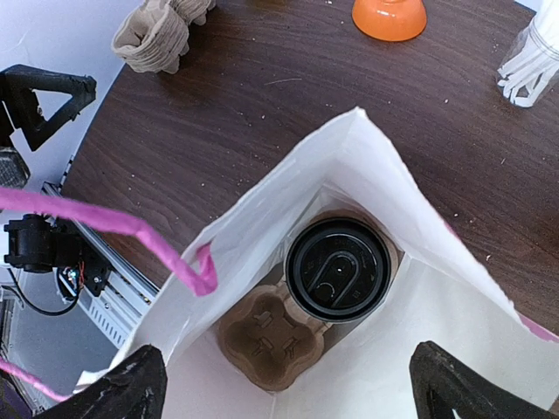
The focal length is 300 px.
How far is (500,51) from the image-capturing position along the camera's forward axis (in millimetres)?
322

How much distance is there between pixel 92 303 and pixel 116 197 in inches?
7.63

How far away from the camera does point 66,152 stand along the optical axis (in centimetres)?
53.8

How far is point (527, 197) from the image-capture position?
289mm

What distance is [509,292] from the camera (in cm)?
27.8

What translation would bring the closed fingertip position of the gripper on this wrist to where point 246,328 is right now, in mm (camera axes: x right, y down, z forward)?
(-43, 83, 223)

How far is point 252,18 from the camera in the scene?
0.44 metres

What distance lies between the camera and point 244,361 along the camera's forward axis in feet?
0.94

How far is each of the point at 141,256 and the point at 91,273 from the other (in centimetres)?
12.3

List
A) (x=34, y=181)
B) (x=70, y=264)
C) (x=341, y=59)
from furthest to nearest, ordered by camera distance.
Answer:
(x=34, y=181) > (x=70, y=264) > (x=341, y=59)

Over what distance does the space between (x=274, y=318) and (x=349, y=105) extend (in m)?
0.28

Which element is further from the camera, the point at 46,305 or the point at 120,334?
the point at 46,305

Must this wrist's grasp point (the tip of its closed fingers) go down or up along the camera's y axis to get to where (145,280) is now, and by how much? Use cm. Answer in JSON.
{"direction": "down", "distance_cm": 5.6}

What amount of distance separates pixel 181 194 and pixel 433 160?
0.34 m

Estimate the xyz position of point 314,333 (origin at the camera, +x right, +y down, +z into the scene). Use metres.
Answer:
(0.034, 0.143, 0.314)

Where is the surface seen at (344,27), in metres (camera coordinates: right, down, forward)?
(0.094, -0.276, 0.392)

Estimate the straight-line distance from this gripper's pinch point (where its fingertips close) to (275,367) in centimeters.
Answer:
24.8

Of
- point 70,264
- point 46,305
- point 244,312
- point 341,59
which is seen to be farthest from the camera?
point 46,305

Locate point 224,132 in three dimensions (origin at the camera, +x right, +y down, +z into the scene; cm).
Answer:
(-8.4, -10.8, 41.1)

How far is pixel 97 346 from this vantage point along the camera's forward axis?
1.352 ft

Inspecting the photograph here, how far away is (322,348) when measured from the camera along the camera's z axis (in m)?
0.31

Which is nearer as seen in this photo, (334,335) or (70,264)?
(334,335)

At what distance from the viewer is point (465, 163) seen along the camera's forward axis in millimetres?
318

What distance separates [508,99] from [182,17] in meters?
0.52

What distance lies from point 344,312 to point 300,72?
1.075 ft

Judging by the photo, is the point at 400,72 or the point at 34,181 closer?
the point at 400,72

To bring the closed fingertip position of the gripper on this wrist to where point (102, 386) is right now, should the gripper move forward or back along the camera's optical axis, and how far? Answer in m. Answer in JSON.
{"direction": "back", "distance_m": 0.031}
